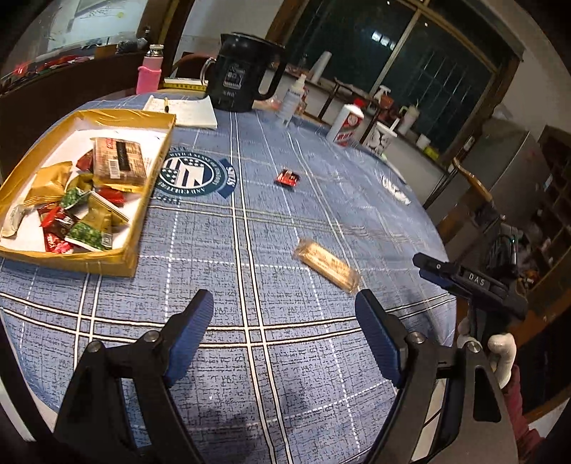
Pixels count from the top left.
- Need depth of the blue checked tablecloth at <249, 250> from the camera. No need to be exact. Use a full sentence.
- The depth at the blue checked tablecloth at <249, 250> is 24 cm.
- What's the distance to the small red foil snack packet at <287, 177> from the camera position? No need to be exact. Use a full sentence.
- From the viewpoint of this photo, the small red foil snack packet at <287, 177> is 36 cm away.
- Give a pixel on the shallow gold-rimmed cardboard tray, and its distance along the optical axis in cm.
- <142, 213>, 18 cm
